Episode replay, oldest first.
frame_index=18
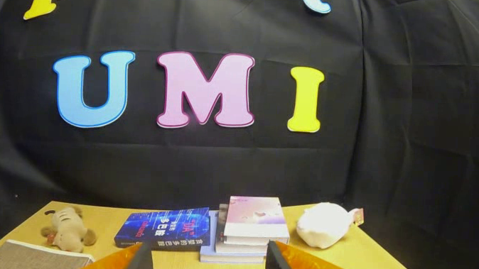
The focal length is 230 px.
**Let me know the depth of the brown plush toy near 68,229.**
47.6 cm

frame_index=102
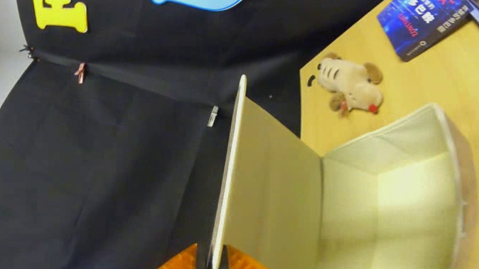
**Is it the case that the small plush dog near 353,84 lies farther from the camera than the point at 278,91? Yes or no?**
no

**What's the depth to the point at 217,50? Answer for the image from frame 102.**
90.3 cm

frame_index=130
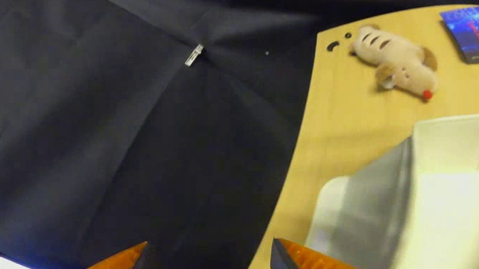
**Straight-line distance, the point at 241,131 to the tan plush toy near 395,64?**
65.1 cm

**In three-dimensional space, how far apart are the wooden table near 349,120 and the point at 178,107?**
55.7 cm

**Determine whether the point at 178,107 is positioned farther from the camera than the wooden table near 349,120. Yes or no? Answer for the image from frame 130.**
yes

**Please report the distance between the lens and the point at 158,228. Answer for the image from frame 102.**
83.0 cm

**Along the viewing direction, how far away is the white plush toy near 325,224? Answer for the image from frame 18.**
55.8 cm

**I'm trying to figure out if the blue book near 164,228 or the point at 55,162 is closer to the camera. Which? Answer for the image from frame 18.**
the blue book near 164,228

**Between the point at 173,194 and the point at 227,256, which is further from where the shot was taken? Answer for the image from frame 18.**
the point at 173,194

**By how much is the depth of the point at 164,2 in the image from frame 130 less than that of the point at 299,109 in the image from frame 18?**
25.2 cm

